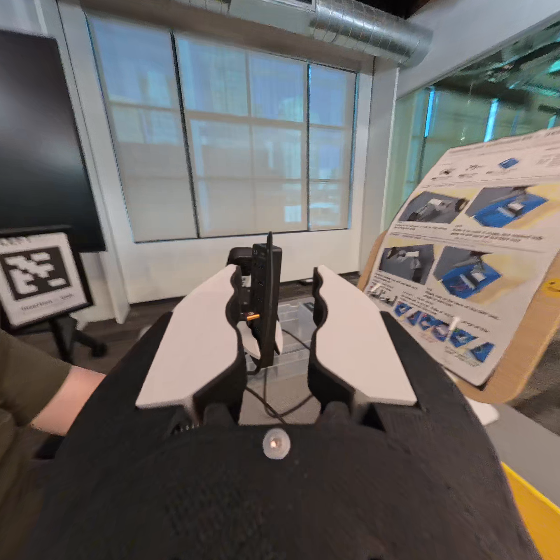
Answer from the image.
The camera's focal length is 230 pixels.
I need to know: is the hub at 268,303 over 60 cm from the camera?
no
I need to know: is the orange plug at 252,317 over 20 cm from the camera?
yes
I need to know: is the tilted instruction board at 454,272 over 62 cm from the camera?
no
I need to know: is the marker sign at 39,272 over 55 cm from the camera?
yes
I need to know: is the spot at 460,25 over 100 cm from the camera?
yes
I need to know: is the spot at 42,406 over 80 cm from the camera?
no
